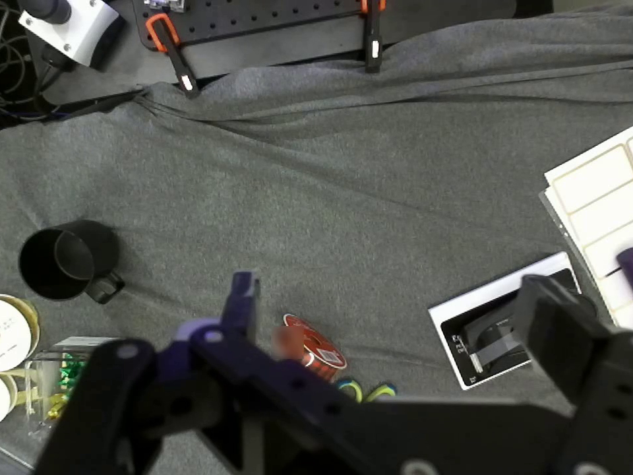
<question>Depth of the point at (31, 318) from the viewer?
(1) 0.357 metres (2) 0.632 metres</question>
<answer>2</answer>
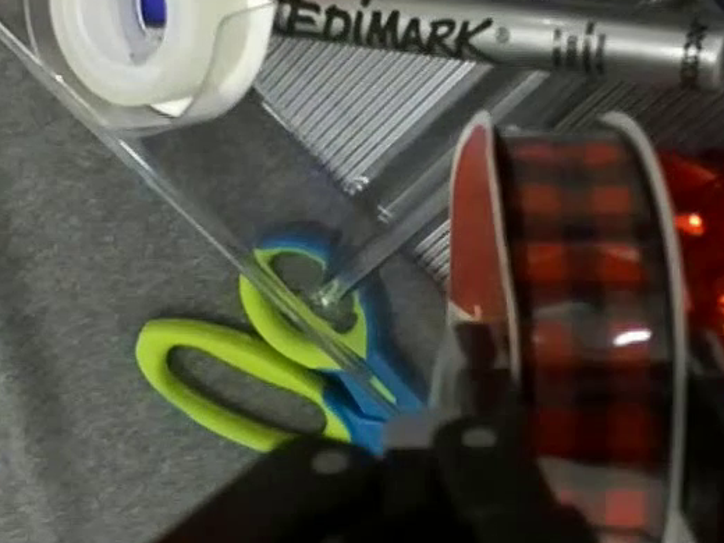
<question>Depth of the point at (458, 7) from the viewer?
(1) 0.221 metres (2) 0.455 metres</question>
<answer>1</answer>
